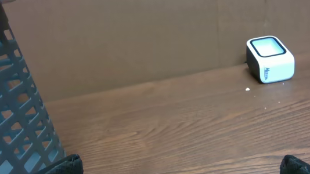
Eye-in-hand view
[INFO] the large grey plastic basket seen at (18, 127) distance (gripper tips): 9.3 inches.
